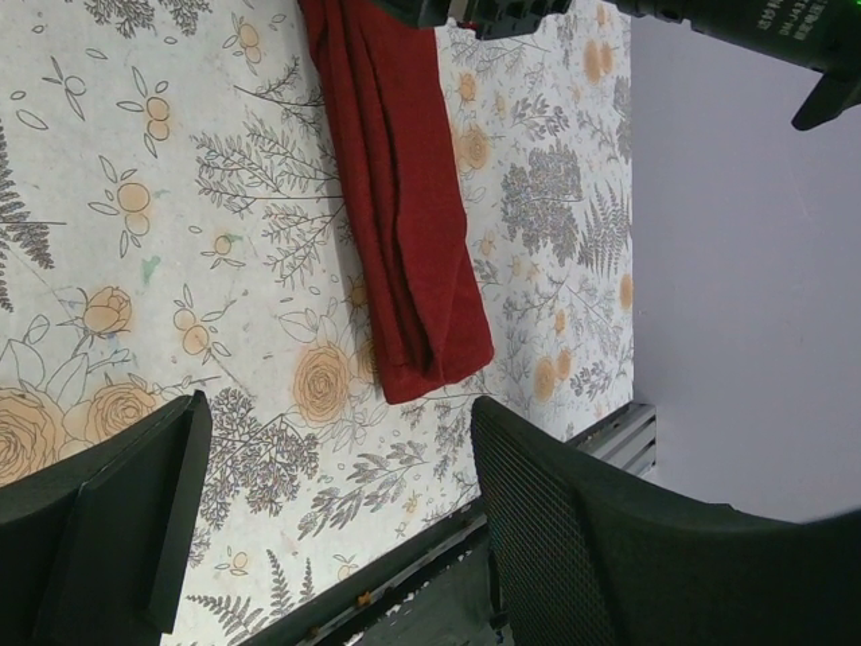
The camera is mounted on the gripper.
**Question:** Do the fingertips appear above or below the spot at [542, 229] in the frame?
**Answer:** below

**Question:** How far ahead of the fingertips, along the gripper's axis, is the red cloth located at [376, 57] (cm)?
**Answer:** about 19.9 cm

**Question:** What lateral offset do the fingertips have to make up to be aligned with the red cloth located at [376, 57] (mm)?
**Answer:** 17 mm to the right

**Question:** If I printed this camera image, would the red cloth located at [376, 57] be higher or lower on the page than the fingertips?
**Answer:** higher

